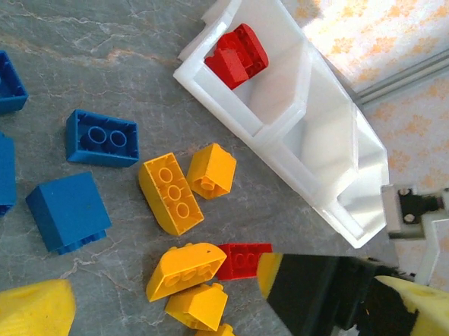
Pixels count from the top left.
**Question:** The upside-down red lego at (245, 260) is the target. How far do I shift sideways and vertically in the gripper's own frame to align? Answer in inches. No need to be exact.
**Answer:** 1 in right, 5 in down

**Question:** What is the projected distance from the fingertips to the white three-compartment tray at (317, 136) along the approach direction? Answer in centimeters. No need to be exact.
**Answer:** About 37 cm

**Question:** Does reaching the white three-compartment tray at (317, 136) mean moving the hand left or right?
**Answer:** Right

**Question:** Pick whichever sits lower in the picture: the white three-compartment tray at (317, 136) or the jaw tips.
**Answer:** The jaw tips

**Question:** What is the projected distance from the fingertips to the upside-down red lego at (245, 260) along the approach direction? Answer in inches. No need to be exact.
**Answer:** About 6 in

